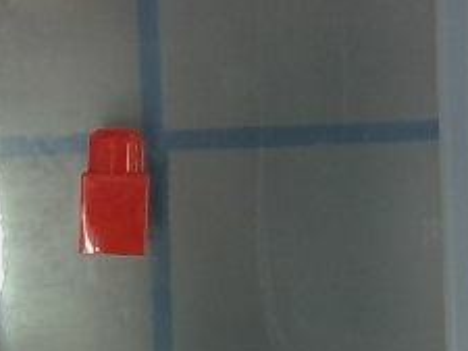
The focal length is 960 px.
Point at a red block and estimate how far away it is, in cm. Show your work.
Position in the image: (115, 187)
Endpoints: (113, 255), (117, 128)
Apparent size = √((117 - 113)² + (255 - 128)²) = 127 px
True size ≈ 5.9 cm
Depth = focal length · true size / apparent size = 960 · 5.9 / 127 = 44.6 cm
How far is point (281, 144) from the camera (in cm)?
47.4
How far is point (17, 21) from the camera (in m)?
0.46
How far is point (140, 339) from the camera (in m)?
0.49
